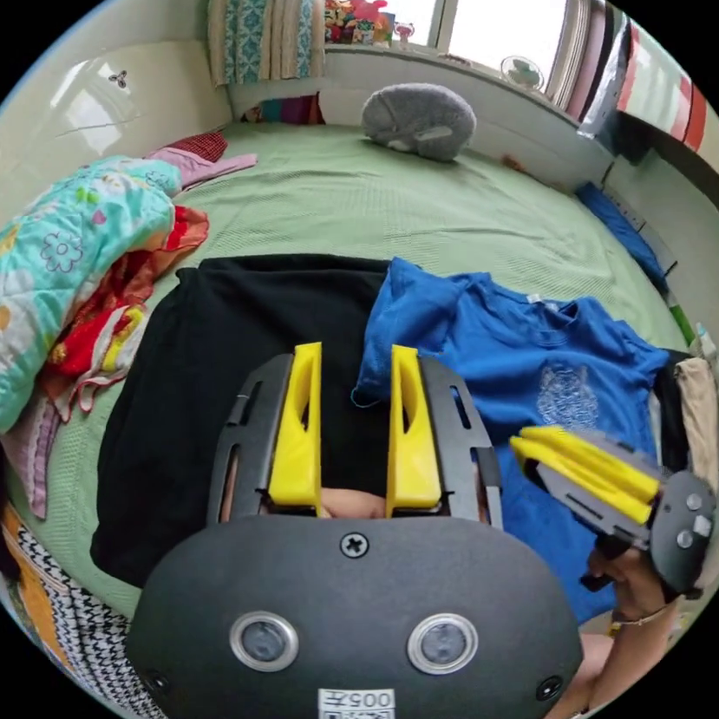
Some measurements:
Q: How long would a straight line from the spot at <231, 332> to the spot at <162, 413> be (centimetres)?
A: 11.4
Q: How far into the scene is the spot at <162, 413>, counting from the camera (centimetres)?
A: 17.6
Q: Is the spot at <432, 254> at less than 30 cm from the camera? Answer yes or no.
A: No
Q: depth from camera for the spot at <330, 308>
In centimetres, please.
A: 28.0
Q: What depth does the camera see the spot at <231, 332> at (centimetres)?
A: 24.9
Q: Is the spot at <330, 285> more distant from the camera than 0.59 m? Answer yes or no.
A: No
